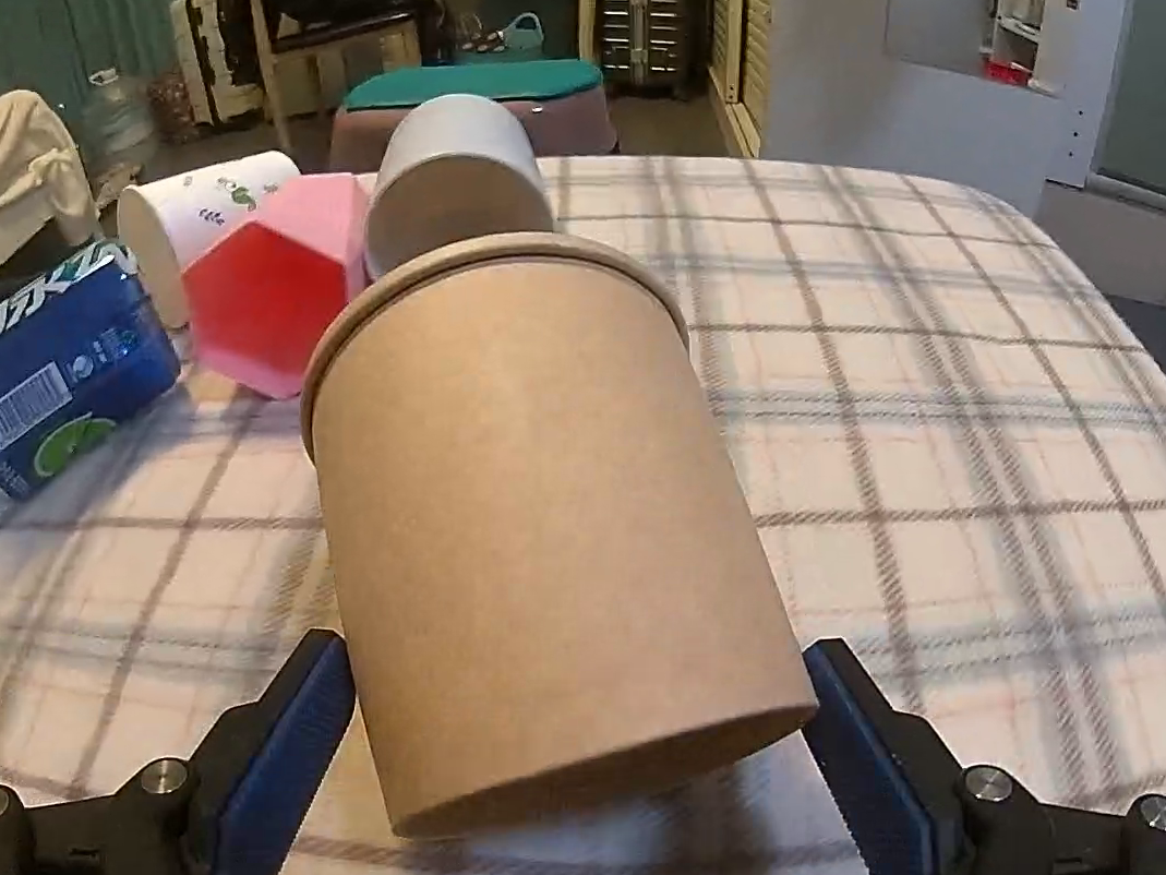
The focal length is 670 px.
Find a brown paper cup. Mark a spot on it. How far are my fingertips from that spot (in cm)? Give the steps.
Where the fingertips would meet: pixel (583, 647), depth ~ 12.9 cm
Brown paper cup: pixel (563, 612), depth ~ 8.3 cm
Forward = object depth - fingertip depth = 8.3 - 12.9 = -4.6 cm
Right of the fingertips ~ -0.3 cm
Down from the fingertips ~ -1.8 cm
Total distance = sqrt(forward**2 + right**2 + down**2) = sqrt((-4.6)**2 + (-0.3)**2 + (-1.8)**2) = 4.9 cm
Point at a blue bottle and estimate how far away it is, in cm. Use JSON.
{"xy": [72, 356], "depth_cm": 18.5}
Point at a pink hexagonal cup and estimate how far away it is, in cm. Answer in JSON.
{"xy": [284, 272], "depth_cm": 19.9}
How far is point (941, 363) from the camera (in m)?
0.226
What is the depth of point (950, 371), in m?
0.223
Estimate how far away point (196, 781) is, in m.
0.067
